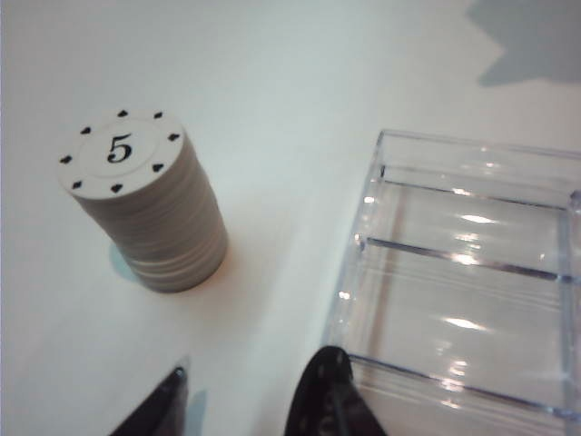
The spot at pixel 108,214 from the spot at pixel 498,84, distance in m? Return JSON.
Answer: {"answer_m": 0.180}
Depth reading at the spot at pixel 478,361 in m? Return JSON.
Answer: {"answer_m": 0.127}
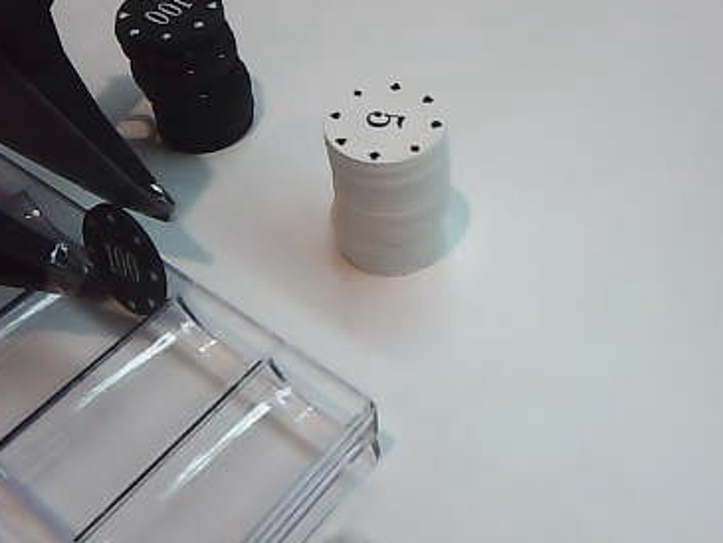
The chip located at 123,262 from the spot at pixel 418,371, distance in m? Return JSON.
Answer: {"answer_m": 0.098}
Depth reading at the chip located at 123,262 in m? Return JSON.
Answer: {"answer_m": 0.288}
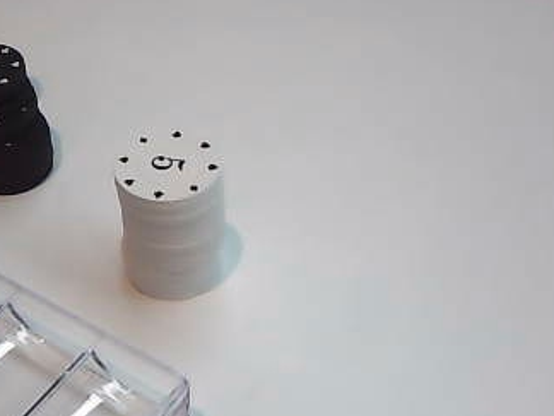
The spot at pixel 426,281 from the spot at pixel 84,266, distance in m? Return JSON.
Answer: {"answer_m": 0.138}
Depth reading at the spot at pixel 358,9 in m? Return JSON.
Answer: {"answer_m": 0.459}
